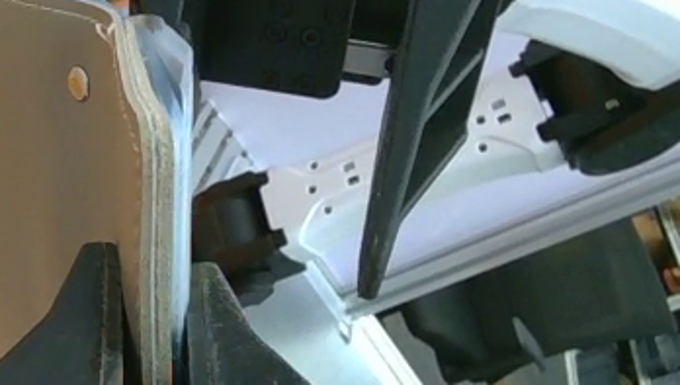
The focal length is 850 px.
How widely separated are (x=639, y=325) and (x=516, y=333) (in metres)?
0.391

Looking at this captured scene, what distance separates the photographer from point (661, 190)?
91.3 cm

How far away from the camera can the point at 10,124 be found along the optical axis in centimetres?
15.0

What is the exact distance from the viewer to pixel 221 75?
235 mm

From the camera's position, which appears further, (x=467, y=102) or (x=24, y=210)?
(x=467, y=102)

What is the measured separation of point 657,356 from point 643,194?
4.419 metres

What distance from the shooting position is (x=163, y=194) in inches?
4.32

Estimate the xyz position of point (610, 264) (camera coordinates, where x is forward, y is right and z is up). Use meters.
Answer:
(2.774, 0.795, -0.214)

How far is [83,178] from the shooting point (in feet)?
0.442

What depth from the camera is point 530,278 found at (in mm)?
2798

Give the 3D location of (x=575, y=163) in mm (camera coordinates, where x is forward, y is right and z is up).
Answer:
(552, 139, 19)

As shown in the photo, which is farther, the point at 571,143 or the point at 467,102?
the point at 571,143

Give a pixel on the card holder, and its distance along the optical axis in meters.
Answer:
[18,151], 0.150 meters

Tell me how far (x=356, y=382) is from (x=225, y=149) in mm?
299

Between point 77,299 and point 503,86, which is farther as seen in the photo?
point 503,86

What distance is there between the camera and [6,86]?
0.148 metres

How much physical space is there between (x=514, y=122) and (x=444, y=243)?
43.6cm

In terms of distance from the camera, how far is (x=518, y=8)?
1.295 feet
